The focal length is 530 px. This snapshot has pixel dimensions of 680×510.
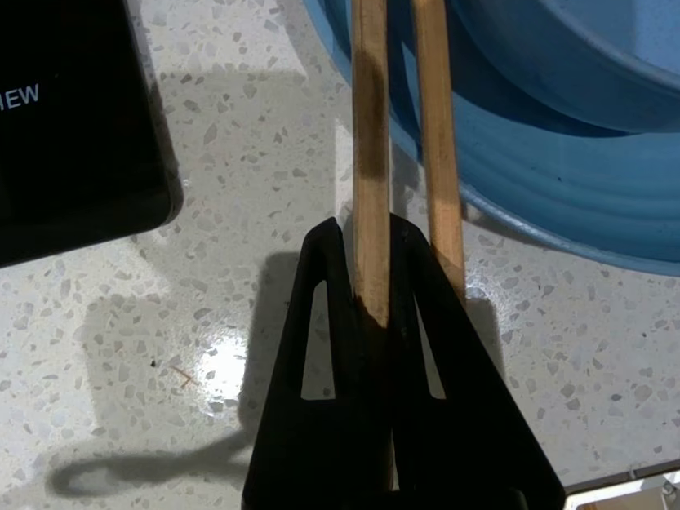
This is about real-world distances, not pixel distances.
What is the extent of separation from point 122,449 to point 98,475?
0.01 meters

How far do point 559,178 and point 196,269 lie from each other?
0.11 metres

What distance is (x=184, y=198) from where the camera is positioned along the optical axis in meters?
0.16

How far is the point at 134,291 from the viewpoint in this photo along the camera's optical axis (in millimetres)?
162

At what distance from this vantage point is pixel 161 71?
0.16 metres

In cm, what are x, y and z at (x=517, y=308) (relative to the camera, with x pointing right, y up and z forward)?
(5.3, -1.6, 16.1)

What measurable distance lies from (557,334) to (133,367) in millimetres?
130

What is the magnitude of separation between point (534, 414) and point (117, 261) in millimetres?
136

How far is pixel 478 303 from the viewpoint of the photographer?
162 millimetres

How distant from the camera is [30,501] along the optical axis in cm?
16.1

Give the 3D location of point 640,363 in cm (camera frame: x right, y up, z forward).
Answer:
(9.0, -3.3, 16.0)

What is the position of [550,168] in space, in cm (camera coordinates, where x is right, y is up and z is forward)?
(5.9, 2.4, 15.1)

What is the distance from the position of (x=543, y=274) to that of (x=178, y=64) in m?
0.13

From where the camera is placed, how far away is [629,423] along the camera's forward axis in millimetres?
160

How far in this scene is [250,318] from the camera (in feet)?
0.53

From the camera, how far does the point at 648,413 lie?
16.0cm

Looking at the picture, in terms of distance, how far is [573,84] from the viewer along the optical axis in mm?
119

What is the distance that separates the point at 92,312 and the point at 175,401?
3.8 cm
